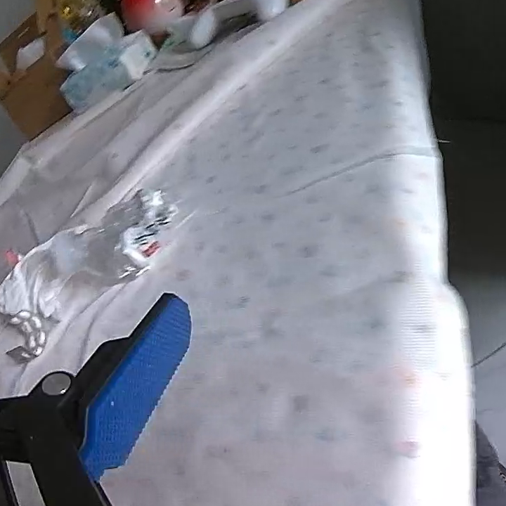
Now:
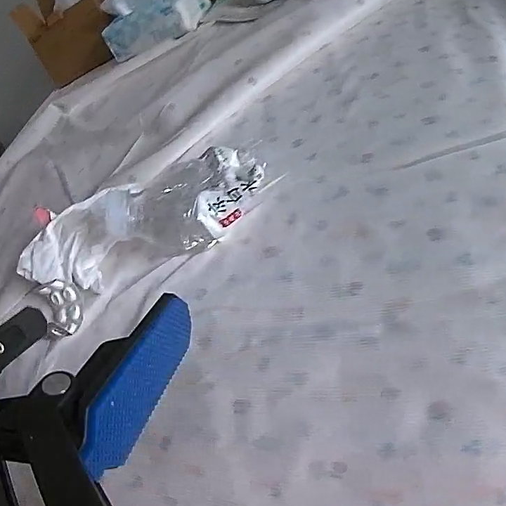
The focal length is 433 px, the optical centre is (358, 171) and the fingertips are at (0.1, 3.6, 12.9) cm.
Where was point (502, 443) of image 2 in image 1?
[349, 434]
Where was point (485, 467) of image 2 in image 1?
[338, 455]
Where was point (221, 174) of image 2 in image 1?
[143, 213]
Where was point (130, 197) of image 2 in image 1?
[74, 237]
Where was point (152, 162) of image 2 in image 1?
[99, 205]
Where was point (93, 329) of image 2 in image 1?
[55, 351]
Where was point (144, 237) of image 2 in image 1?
[89, 270]
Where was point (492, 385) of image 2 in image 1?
[342, 382]
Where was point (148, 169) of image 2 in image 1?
[96, 211]
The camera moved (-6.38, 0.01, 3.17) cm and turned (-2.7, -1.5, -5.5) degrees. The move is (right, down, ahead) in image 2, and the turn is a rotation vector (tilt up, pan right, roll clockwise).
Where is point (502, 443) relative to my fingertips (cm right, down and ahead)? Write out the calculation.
Match in image 1: (349, 434)
Lens distortion: too large to triangulate
Depth by eye: about 13.4 cm
Right of the camera: about 5.5 cm
Down from the camera: about 10.4 cm
Offset = (right, down, depth) - fingertips = (5.5, 10.4, 13.4) - (0.1, 3.6, 12.9) = (5.4, 6.8, 0.5) cm
Between the fingers? no
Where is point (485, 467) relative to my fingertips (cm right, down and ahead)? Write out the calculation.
Match in image 1: (338, 455)
Lens distortion: too large to triangulate
Depth by eye: about 12.9 cm
Right of the camera: about 4.7 cm
Down from the camera: about 11.1 cm
Offset = (right, down, depth) - fingertips = (4.7, 11.1, 12.9) - (0.1, 3.6, 12.9) = (4.6, 7.5, 0.0) cm
Between the fingers? no
